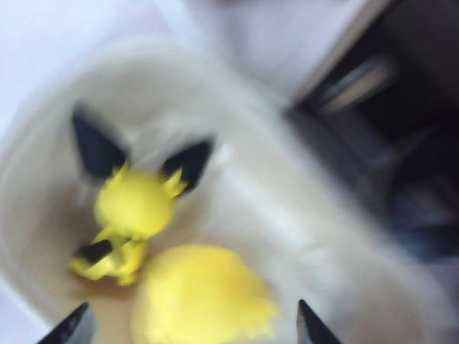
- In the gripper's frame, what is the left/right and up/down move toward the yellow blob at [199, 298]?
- 4 mm left; 35 mm down
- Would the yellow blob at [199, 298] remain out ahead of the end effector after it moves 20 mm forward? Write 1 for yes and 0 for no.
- 1
